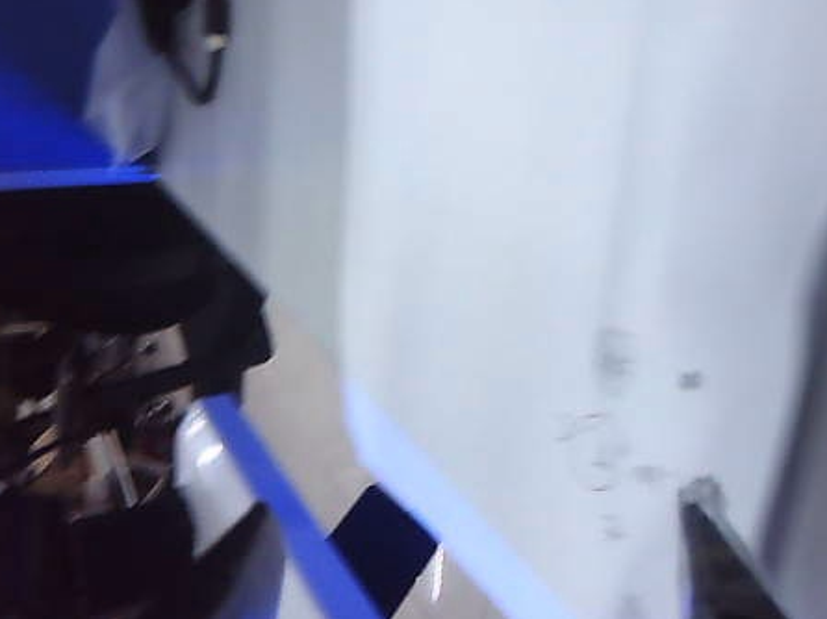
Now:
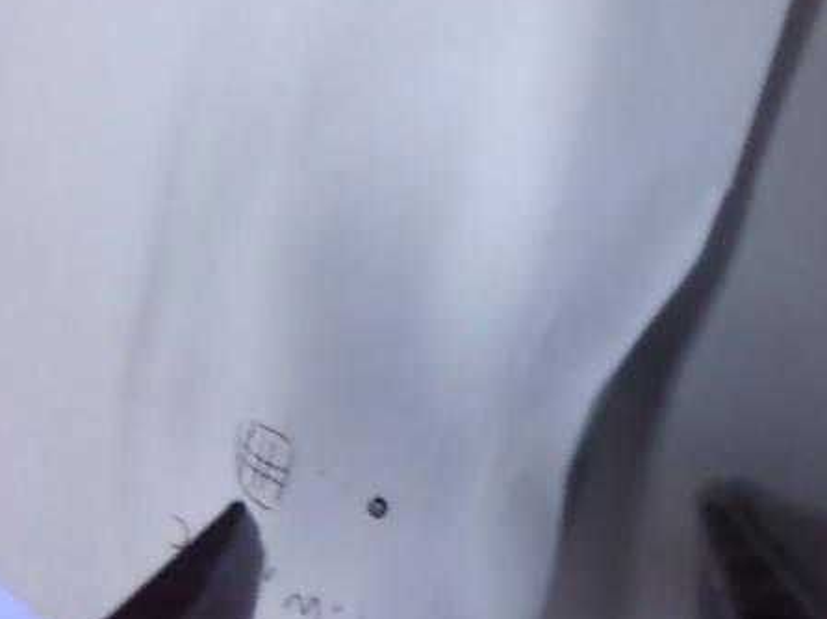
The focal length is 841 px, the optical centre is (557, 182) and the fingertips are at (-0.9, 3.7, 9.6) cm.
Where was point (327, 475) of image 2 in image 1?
[658, 361]
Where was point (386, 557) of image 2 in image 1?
[700, 420]
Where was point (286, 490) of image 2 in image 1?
[633, 379]
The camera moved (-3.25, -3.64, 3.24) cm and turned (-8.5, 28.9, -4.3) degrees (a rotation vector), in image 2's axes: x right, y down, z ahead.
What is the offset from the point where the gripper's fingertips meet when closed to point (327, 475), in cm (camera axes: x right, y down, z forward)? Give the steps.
Match in image 1: (658, 361)
Lens distortion: small
With the camera's turn undone = (658, 361) rotated by (8.5, -28.9, 4.3) degrees = (208, 230)
Shift in y = 230 - 475 = -245 px
Pixels from centre = 230 - 182 = 48 px
Depth = (focal length · move down - pixels from centre · move ahead) / shift = (841 · (-3.64) - 48 · 3.24) / (-245) = (-3061.24 - 155.52) / (-245) = -3216.76 / (-245) = 13.1 cm
Right of the camera = (x - centre x) · depth / focal length = (327 - 557) · 13.1 / 841 = -3.6 cm
Down from the camera = (y - centre y) · depth / focal length = (475 - 182) · 13.1 / 841 = 4.6 cm
From the fingertips = (right, down, depth) - fingertips = (-3.6, 4.6, 13.1) - (-0.9, 3.7, 9.6) = (-2.7, 0.9, 3.5) cm
Is that point where the fingertips would close? no
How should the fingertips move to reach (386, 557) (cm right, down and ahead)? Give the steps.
Match in image 1: (700, 420)
Lens distortion: small
With the camera's turn undone = (700, 420) rotated by (8.5, -28.9, 4.3) degrees = (251, 289)
Shift in y = 289 - 557 = -268 px
Pixels from centre = 289 - 182 = 107 px
Depth = (focal length · move down - pixels from centre · move ahead) / shift = (841 · (-3.64) - 107 · 3.24) / (-268) = (-3061.24 - 346.68) / (-268) = -3407.92 / (-268) = 12.7 cm
Right of the camera = (x - centre x) · depth / focal length = (386 - 557) · 12.7 / 841 = -2.6 cm
Down from the camera = (y - centre y) · depth / focal length = (557 - 182) · 12.7 / 841 = 5.7 cm
From the fingertips = (right, down, depth) - fingertips = (-2.6, 5.7, 12.7) - (-0.9, 3.7, 9.6) = (-1.7, 2.0, 3.1) cm
Is that point where the fingertips would close? no
